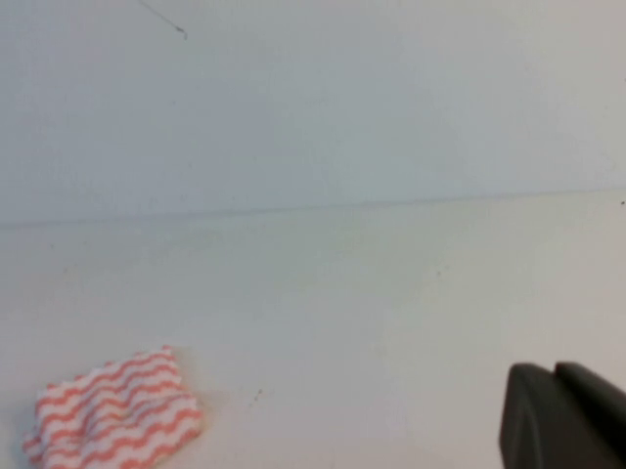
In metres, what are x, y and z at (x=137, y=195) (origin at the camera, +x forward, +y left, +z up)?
(0.690, 0.195, 0.053)

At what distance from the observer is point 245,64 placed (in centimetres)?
58.5

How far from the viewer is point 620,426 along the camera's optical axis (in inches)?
3.47

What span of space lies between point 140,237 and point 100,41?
20.3 centimetres

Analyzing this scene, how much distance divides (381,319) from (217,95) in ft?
0.944

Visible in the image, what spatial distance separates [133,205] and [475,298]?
16.08 inches

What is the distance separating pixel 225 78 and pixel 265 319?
251 mm

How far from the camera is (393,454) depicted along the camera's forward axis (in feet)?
1.261

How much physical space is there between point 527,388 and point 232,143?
0.564 m

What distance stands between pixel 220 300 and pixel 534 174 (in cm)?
34.8

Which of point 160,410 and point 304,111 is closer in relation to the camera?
point 160,410

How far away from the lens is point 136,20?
1.884 feet

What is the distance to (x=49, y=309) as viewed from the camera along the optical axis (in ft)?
1.827

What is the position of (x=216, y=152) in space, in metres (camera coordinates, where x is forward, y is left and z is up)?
(0.645, 0.096, 0.097)

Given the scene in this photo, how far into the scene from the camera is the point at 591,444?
81mm

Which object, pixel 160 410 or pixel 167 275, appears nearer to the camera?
pixel 160 410

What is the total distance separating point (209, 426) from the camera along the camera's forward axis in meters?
0.420

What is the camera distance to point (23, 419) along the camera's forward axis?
45.0cm

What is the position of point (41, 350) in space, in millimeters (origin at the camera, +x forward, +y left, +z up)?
(512, 226, -94)

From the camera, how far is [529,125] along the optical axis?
58.8cm
